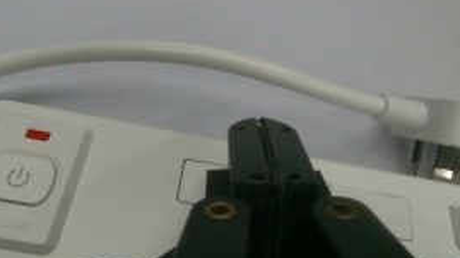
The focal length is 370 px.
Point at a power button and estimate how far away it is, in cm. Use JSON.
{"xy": [19, 176], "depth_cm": 10.1}
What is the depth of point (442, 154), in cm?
14.1
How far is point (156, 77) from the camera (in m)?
0.157
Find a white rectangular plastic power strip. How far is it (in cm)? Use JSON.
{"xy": [76, 187], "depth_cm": 10.5}
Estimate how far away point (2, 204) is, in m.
0.098
